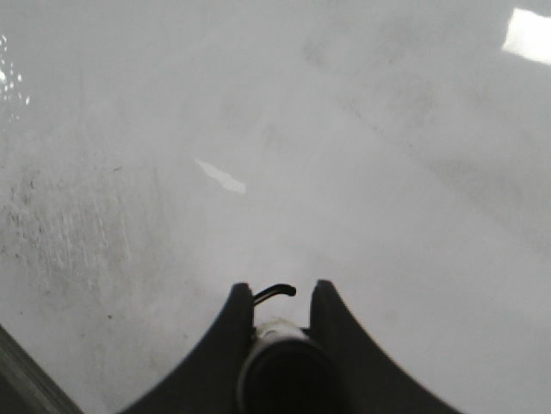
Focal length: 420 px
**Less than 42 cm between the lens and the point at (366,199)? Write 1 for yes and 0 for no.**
1

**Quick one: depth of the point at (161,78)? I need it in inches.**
9.3 in.

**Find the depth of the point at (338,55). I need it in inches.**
7.8 in.

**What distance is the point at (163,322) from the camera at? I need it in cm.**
21.8 cm.

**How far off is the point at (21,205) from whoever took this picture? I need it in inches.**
10.6 in.

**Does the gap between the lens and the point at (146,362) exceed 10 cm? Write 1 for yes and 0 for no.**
1

